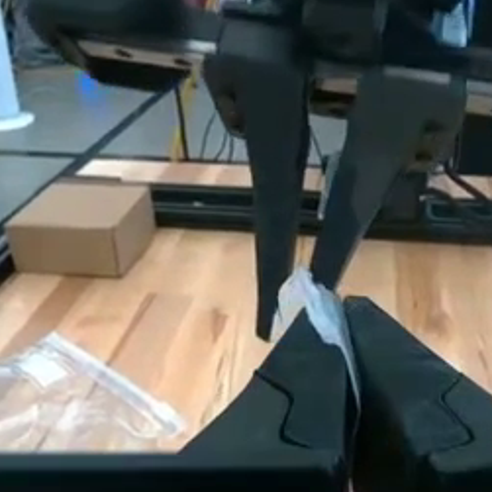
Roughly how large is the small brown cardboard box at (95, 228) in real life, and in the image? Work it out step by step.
True size ≈ 13.8 cm
Endpoints: (6, 224), (153, 231)
Size in the image = √((153 − 6)² + (231 − 224)²) = 147 px
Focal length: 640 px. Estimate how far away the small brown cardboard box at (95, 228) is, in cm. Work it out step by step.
Depth = focal length × true size / size in the image = 640 × 13.8 / 147 = 60.1 cm
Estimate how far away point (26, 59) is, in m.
4.493
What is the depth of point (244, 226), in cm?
67.7
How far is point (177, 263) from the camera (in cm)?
62.0
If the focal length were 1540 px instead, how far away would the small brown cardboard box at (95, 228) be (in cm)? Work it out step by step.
Depth = focal length × true size / size in the image = 1540 × 13.8 / 147 = 144.6 cm
